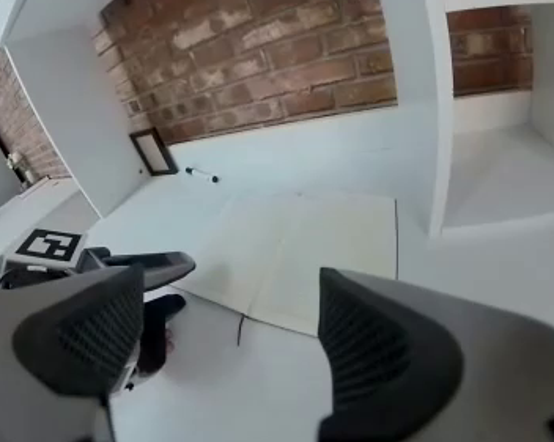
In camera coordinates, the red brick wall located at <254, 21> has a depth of 38.7 cm.
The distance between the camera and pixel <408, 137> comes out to 36.4 cm.
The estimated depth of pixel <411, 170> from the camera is 38.6 cm.
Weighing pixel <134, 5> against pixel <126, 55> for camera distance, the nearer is pixel <134, 5>.
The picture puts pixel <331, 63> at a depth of 42.8 cm.
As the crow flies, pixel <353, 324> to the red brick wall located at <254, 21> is 54.6 cm.
